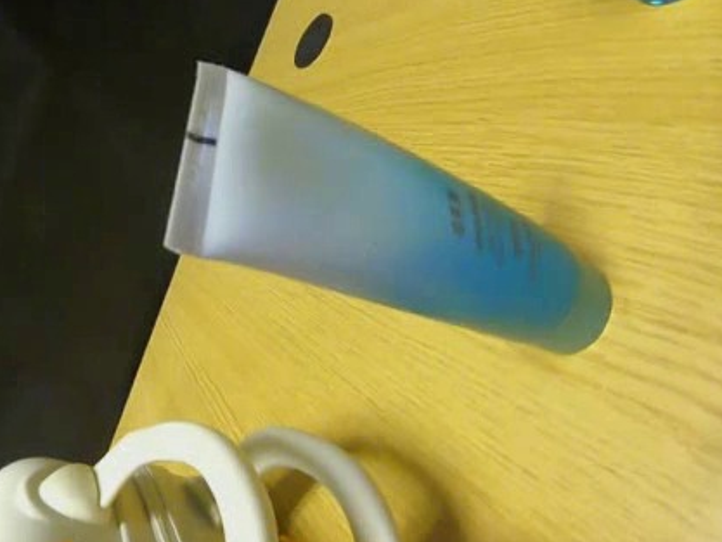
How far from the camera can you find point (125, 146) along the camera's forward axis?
0.43 metres

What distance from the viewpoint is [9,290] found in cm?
39.7

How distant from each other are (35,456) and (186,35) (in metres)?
0.48

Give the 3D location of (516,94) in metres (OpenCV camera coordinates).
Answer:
(0.077, -0.091, 0.238)

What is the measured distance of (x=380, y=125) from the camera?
317mm

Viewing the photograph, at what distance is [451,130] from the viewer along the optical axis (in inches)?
10.52

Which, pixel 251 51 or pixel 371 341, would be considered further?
pixel 251 51

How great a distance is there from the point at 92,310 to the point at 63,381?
0.08 meters

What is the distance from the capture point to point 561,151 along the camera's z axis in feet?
0.69

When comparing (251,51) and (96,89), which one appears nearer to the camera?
(96,89)

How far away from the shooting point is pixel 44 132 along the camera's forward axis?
0.39 meters

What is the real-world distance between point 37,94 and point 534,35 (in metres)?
0.38

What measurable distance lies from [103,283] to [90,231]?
0.06 metres

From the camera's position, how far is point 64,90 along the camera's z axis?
39.3cm

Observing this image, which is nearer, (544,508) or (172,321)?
(544,508)

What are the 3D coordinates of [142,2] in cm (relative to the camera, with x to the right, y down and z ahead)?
(-17.1, -28.0, 41.1)

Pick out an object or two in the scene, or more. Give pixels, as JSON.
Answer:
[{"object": "frosted blue tube", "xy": [383, 217]}]

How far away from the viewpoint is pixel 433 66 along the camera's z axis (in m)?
0.29
